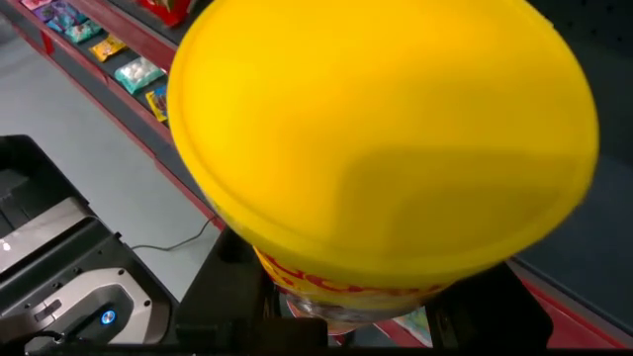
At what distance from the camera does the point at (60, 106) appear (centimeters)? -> 165
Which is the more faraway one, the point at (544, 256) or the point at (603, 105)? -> point at (603, 105)
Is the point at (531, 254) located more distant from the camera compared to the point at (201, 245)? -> nope
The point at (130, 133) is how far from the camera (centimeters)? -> 143
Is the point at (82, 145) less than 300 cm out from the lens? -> yep
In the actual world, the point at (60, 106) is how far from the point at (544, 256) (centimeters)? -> 209
